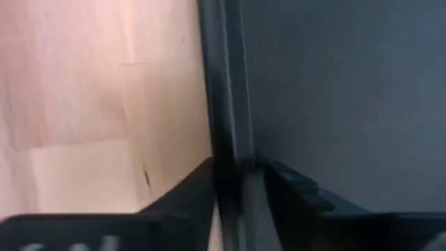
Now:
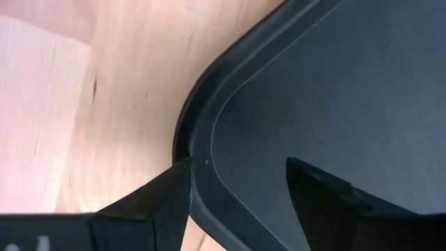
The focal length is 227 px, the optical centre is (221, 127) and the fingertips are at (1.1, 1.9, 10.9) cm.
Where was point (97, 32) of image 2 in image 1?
[128, 122]
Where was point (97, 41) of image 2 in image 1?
[131, 130]
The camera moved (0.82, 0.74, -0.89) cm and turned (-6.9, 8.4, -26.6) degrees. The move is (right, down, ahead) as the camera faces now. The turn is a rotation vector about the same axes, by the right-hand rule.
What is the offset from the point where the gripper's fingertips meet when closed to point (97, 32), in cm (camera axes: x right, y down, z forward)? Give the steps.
Same point in image 1: (128, 122)
Lens distortion: small
Corrected for the turn = (128, 122) rotated by (6.9, -8.4, 26.6) degrees = (105, 41)
Parallax in y = 41 − 32 = 9 px, too small to triangulate
Estimated depth ≈ 10.1 cm
Right of the camera = (x − centre x) × depth / focal length = (97 − 221) × 10.1 / 227 = -5.5 cm
Down from the camera = (y − centre y) × depth / focal length = (32 − 127) × 10.1 / 227 = -4.2 cm
Offset = (right, down, depth) − fingertips = (-5.5, -4.2, 10.1) − (1.1, 1.9, 10.9) = (-6.6, -6.1, -0.8) cm
Is that point where the fingertips would close? no
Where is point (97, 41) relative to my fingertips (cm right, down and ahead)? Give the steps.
Same point in image 1: (131, 130)
Lens distortion: small
Corrected for the turn = (131, 130) rotated by (6.9, -8.4, 26.6) degrees = (105, 50)
Parallax in y = 50 − 41 = 9 px, too small to triangulate
Estimated depth ≈ 10.2 cm
Right of the camera = (x − centre x) × depth / focal length = (97 − 221) × 10.2 / 227 = -5.6 cm
Down from the camera = (y − centre y) × depth / focal length = (41 − 127) × 10.2 / 227 = -3.9 cm
Offset = (right, down, depth) − fingertips = (-5.6, -3.9, 10.2) − (1.1, 1.9, 10.9) = (-6.7, -5.8, -0.7) cm
Is that point where the fingertips would close? no
